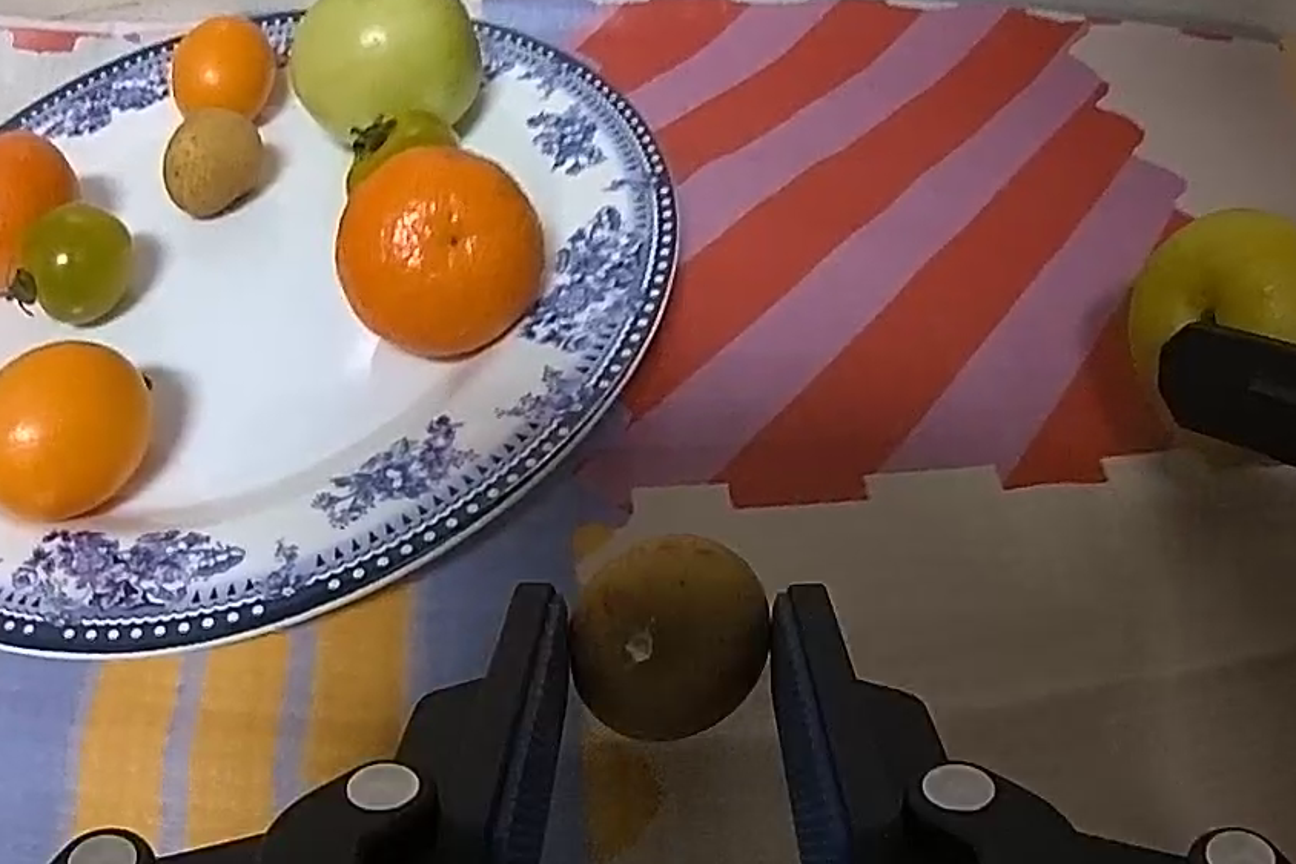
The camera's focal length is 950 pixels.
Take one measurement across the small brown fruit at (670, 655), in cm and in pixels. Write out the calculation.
Physical size ≈ 2.7 cm
Edge pixels: (670, 536), (670, 738)
Size in the image = 738 - 536 = 202 px
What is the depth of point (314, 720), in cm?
13.6
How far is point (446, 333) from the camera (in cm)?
17.4
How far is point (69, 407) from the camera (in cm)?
14.3
